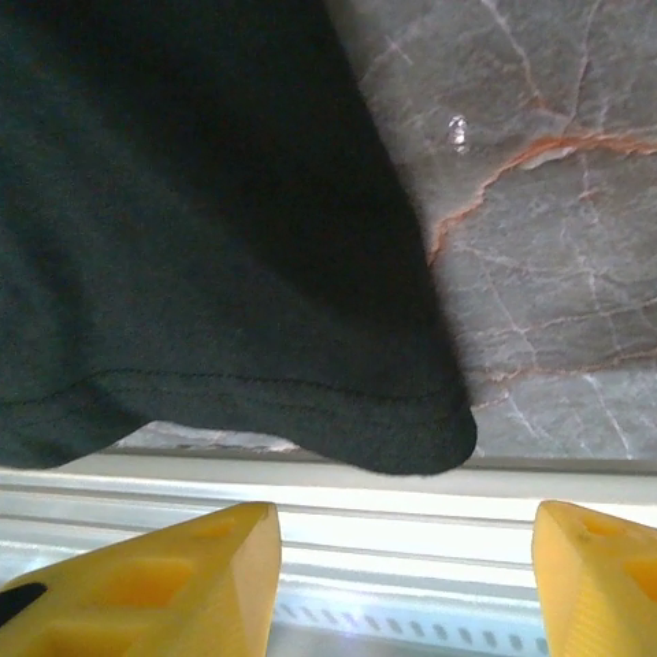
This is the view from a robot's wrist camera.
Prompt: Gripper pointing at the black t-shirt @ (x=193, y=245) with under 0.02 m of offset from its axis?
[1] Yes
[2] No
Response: 2

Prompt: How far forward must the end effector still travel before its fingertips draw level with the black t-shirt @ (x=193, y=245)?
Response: 2.2 cm

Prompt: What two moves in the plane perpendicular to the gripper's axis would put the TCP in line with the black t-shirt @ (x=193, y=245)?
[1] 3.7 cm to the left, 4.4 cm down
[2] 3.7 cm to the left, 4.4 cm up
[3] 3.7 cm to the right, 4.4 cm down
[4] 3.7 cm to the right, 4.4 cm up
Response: 2

